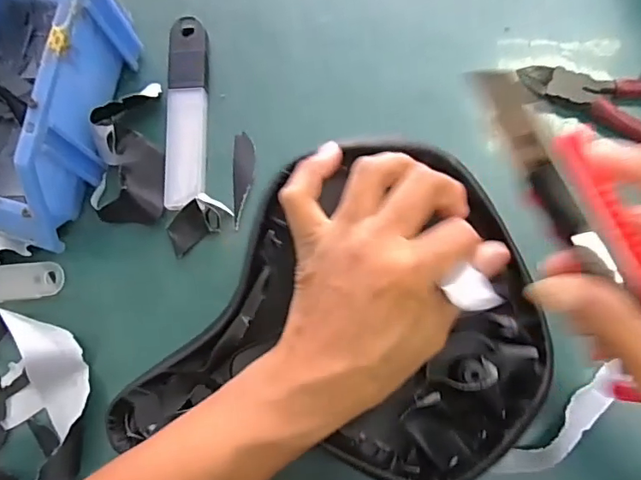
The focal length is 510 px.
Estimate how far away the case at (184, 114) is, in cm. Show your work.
Endpoints: (189, 16), (184, 207)
Real size ≈ 12.8 cm
Size in pixels = √((189 − 184)² + (207 − 16)²) = 191 px
Distance = focal length × real size ÷ size in pixels = 510 × 12.8 ÷ 191 = 34.2 cm
